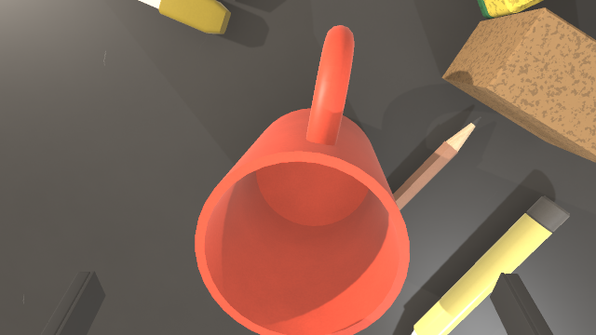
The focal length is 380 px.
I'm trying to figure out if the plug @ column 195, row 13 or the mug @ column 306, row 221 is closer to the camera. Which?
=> The plug
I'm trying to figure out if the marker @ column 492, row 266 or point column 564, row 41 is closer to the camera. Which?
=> Point column 564, row 41
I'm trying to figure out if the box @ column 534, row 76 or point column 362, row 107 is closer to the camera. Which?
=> The box @ column 534, row 76
